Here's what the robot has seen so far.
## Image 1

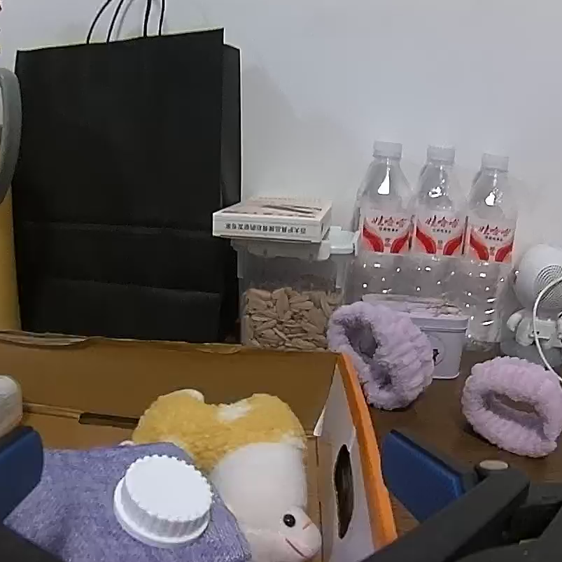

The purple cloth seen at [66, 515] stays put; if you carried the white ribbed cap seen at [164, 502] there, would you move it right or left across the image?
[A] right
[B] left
[B] left

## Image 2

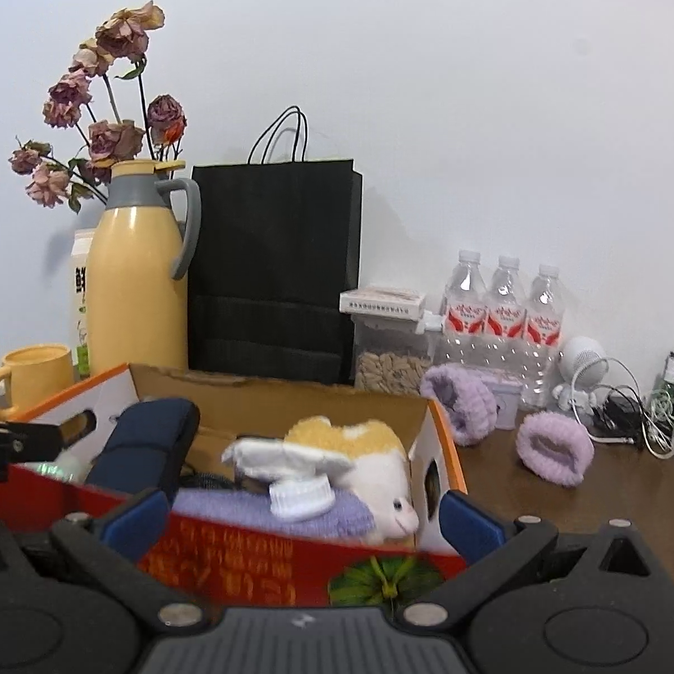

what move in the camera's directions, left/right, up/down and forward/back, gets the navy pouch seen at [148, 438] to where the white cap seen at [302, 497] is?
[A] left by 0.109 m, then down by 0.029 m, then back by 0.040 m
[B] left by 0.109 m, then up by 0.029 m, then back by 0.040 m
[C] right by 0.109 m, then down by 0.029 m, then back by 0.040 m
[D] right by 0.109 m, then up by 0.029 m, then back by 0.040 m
[C] right by 0.109 m, then down by 0.029 m, then back by 0.040 m

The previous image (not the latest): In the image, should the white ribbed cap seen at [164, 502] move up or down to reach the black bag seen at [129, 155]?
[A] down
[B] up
[B] up

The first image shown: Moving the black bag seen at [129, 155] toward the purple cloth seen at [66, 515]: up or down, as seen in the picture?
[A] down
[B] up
[A] down

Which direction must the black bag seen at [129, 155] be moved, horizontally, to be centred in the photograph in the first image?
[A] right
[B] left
[A] right

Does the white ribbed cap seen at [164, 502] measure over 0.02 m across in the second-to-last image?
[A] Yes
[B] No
[A] Yes

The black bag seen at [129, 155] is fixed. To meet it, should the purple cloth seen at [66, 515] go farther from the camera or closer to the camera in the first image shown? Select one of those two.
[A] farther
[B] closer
[A] farther

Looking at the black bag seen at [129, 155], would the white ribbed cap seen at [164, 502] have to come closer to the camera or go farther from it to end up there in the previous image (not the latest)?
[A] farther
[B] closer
[A] farther

